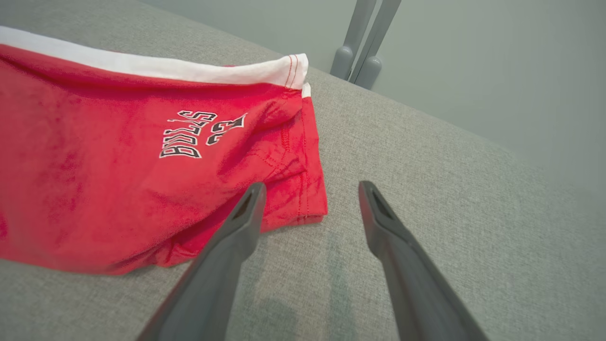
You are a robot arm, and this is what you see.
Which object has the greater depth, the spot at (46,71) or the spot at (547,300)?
The spot at (547,300)
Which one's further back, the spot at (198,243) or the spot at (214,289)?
The spot at (198,243)
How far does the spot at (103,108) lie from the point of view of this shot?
16.4 cm
